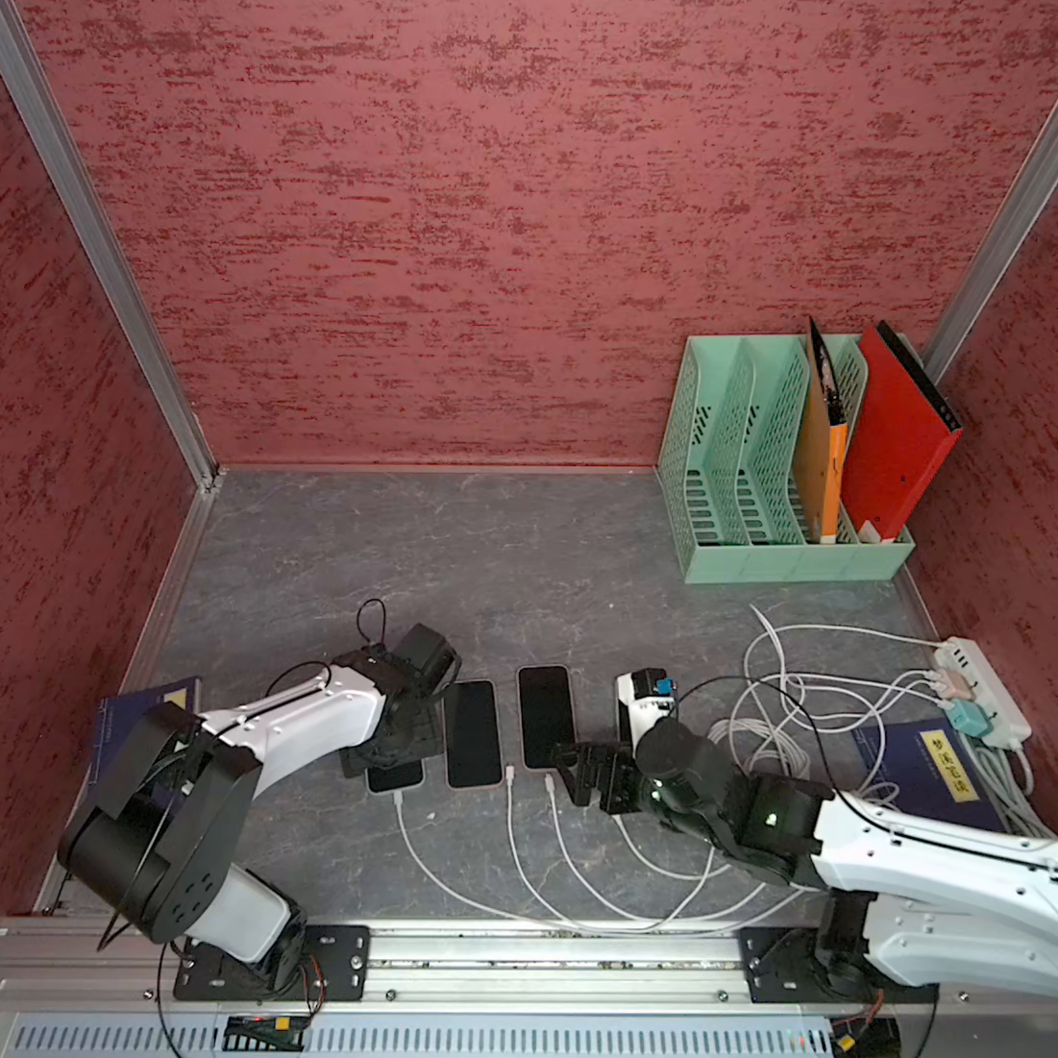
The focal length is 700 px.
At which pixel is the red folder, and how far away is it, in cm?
(884, 477), 95.0 cm
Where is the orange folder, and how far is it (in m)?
(823, 492), 0.953 m
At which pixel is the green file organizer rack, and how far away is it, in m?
(720, 455), 1.181 m
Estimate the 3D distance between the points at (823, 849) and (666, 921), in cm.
30.2
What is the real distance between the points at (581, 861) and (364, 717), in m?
0.373
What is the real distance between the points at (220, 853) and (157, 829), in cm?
5.8
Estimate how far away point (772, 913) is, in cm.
78.7
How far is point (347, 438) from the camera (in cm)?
122.1
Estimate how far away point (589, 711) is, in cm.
94.6
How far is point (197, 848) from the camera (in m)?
0.438
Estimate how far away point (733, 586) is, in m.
1.082
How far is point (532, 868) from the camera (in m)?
0.824
